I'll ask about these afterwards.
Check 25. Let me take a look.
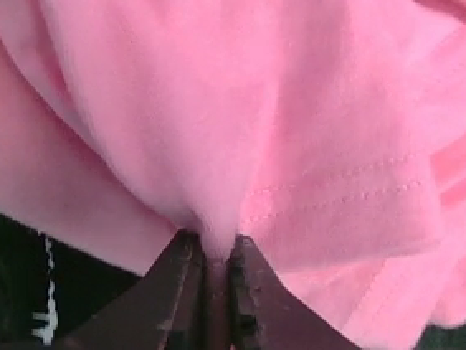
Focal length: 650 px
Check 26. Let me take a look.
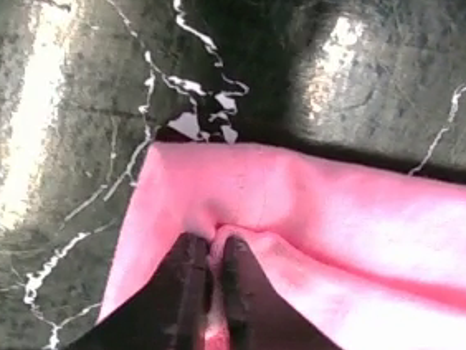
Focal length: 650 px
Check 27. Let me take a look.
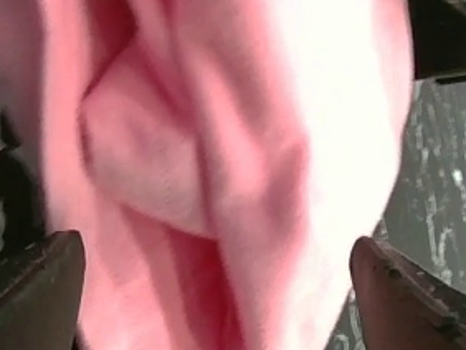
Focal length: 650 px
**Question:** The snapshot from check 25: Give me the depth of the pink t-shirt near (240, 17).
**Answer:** Roughly 13.3 cm.

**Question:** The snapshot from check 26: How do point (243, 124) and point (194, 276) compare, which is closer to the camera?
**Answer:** That's point (194, 276).

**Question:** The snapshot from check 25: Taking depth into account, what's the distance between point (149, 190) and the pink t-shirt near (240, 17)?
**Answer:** That's roughly 4.1 cm.

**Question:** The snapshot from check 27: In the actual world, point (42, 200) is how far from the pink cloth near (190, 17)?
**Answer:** Around 5.4 cm.

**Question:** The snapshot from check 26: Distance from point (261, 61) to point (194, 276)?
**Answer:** Roughly 5.1 cm in a straight line.

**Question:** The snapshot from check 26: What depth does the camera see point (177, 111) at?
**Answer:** 14.4 cm or so.

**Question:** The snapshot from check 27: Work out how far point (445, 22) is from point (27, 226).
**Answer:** Approximately 24.3 cm.

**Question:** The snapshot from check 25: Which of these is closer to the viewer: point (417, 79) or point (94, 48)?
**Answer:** Point (94, 48) is closest.

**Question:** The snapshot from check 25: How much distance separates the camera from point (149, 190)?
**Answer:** Roughly 13.5 cm.

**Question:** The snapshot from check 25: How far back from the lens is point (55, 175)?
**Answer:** Point (55, 175) sits about 14.9 cm away.

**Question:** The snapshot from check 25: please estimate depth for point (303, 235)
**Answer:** Looks like 14.5 cm.

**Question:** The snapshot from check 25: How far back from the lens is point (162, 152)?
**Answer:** The camera is 13.1 cm from point (162, 152).

